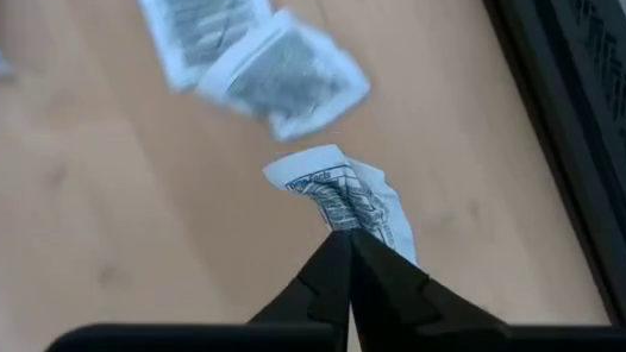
(1) Distance from point column 390, row 17 to the black frame rail at column 593, row 117? Reply in plain English.
Solution: roughly 9.1 centimeters
(2) Tell me whether point column 269, row 293 is closer to the camera than point column 448, row 303. True or false?
Solution: False.
(3) How far from the camera would you say the black frame rail at column 593, row 117 is? Reply in plain English.
Solution: Approximately 15.6 centimeters.
(4) Depth estimate for point column 174, row 145, please. Reply in plain English.
Solution: I'd say 16.5 centimeters.
